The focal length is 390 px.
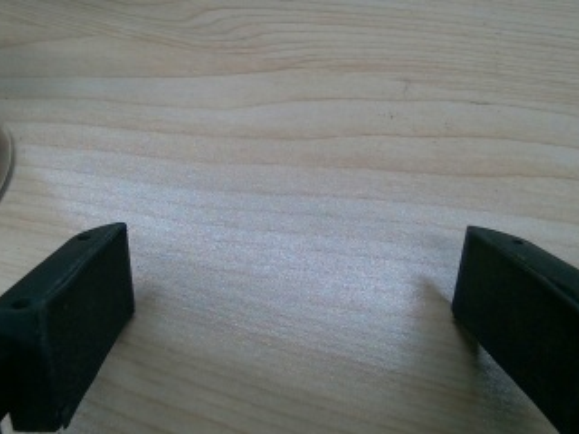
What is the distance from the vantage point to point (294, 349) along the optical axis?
9.6 cm

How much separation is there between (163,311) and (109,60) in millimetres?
98

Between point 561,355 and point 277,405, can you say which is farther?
point 277,405

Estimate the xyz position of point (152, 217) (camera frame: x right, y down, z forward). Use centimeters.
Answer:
(-3.9, 0.0, 11.1)

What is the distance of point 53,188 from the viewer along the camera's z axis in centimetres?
11.3

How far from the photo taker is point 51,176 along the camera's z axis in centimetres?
11.5

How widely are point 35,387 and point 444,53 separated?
0.160 metres

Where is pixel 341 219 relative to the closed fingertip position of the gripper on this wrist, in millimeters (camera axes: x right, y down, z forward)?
(15, -6, 2)

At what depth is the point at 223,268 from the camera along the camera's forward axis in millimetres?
105

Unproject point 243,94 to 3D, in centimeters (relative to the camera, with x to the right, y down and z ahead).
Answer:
(-1.6, -4.2, 13.5)

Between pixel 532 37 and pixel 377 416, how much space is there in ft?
0.496

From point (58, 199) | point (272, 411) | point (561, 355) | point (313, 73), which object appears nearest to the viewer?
point (561, 355)

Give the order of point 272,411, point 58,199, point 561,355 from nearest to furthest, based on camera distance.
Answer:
1. point 561,355
2. point 272,411
3. point 58,199

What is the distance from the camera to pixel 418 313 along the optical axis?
0.338 ft

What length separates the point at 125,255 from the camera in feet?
0.264

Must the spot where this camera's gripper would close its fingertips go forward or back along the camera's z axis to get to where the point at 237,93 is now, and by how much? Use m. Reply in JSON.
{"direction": "forward", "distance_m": 0.023}

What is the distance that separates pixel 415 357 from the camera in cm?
9.8

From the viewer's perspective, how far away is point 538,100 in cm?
14.2

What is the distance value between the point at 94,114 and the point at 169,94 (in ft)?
0.084

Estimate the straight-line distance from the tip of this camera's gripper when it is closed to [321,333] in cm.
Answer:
2.8

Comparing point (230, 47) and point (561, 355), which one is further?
point (230, 47)

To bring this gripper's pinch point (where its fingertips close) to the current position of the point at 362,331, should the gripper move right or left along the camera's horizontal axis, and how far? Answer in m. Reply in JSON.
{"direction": "right", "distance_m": 0.018}

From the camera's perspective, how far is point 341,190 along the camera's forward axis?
119 mm

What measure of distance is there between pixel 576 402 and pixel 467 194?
6.9cm

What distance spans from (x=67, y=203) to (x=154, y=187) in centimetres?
2.6

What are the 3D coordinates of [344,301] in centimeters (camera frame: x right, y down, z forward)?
(1.4, 2.2, 10.3)
